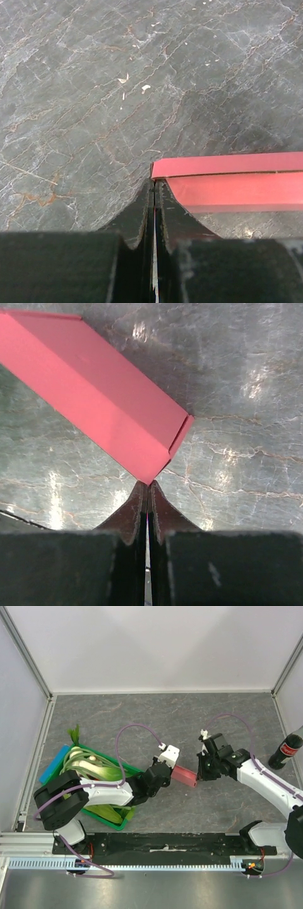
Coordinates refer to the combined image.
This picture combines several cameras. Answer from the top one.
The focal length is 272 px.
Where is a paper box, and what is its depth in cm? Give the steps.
Position in the image: (273, 181)
Opposite edges: (263, 154), (265, 210)
Span in the image = √((265 − 263)² + (210 − 154)²) = 56 px
Physical span ≈ 3.1 cm
Depth = focal length × physical span / span in the image = 272 × 3.1 / 56 = 15.1 cm
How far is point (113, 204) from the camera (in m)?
0.23
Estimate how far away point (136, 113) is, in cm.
25.5
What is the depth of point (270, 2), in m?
0.28
